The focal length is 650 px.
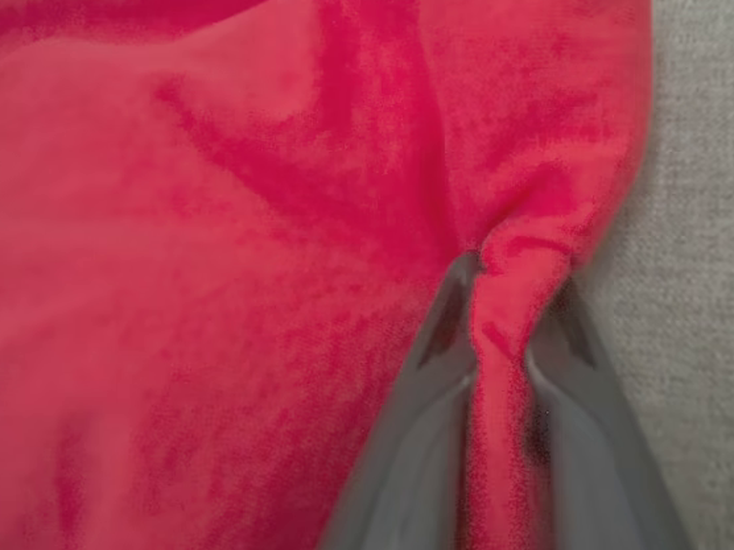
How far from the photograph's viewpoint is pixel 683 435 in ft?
0.262

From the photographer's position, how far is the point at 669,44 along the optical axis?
0.359 ft

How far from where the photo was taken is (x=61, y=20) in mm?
163

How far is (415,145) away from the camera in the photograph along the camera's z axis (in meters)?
0.111

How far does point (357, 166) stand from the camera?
0.113m

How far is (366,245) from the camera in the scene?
0.368 ft

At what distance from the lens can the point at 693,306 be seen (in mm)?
86
